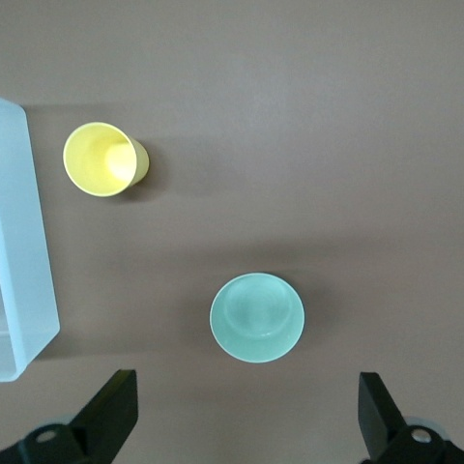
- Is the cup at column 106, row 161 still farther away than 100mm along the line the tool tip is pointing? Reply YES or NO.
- YES
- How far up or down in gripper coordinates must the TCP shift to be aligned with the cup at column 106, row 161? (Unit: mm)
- 128mm up
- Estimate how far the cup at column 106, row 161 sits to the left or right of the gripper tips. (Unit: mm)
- 198mm to the left
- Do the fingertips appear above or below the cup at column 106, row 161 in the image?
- below
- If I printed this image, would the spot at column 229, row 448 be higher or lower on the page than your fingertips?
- lower
